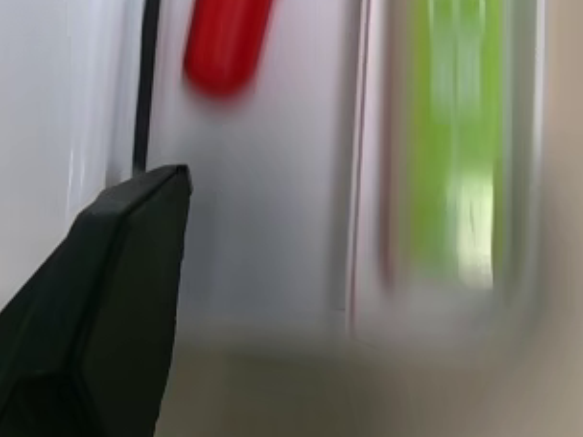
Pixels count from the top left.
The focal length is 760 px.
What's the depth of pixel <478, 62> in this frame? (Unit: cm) 15.3
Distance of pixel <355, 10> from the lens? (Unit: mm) 166
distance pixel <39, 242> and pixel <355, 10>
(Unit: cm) 8.3
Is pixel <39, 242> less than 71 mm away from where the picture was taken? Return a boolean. False
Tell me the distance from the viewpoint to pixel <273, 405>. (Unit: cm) 16.7
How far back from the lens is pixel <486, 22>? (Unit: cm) 15.4
